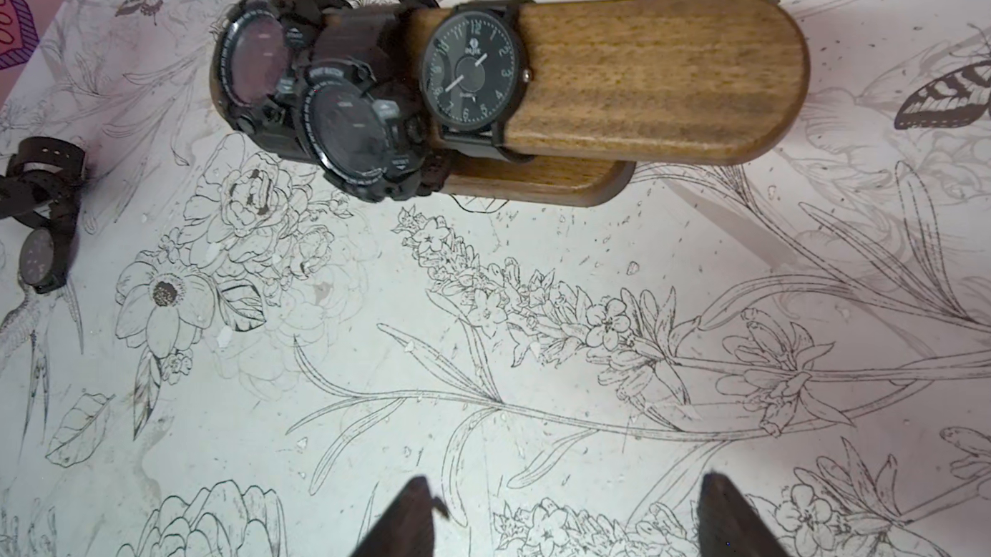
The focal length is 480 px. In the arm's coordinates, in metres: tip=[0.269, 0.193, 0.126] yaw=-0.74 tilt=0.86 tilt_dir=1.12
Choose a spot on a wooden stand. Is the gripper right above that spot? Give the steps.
Wooden stand: at (656, 78)
Spot straight below the gripper: (657, 462)
Offset right in the image ~ 0.019 m
Offset up in the image ~ 0.111 m
Image right, in the arm's axes = (cos(yaw), sin(yaw)) = (cos(-0.74), sin(-0.74)) = (0.738, -0.674)
Image up, in the arm's axes = (-sin(yaw), cos(yaw)) = (0.674, 0.738)
Move = offset right * image right + offset up * image up = 0.019 * (0.738, -0.674) + 0.111 * (0.674, 0.738) = (0.089, 0.069) m
Goal = tip + move = (0.269, 0.193) + (0.089, 0.069) = (0.358, 0.262) m
Distance to move = sqrt(0.089**2 + 0.069**2) = 0.113 m
Lined up (within 0.02 m)? 0.113 >= 0.02, so no
